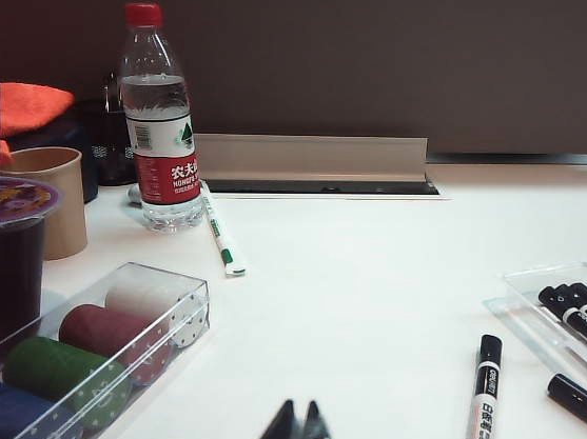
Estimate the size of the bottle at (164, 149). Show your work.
Actual size: about 22.9 cm
Edge pixels: (137, 3), (179, 229)
Apparent size = sqrt((179 - 137)^2 + (229 - 3)^2) = 230 px
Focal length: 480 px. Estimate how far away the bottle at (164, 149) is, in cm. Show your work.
Depth = focal length * actual size / apparent size = 480 * 22.9 / 230 = 47.8 cm
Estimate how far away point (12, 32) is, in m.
0.649
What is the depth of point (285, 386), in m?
0.326
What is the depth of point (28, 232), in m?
0.326
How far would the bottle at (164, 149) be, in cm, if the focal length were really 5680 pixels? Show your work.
Depth = focal length * actual size / apparent size = 5680 * 22.9 / 230 = 565.5 cm
